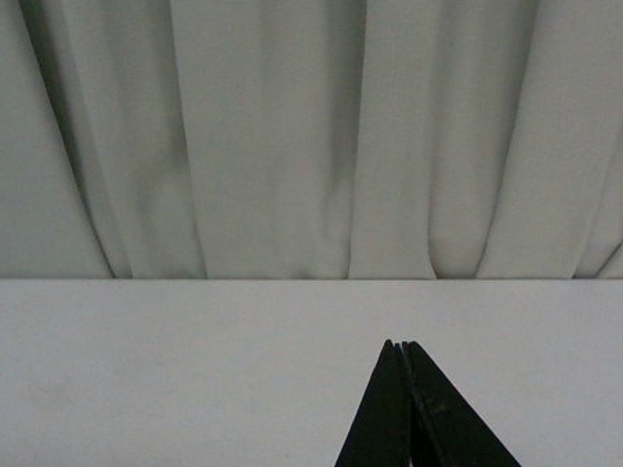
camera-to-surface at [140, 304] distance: 54.4 cm
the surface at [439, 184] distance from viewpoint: 48.3 cm
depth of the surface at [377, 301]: 53.9 cm
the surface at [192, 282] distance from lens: 57.1 cm
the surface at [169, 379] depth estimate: 46.4 cm
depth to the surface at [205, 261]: 55.4 cm
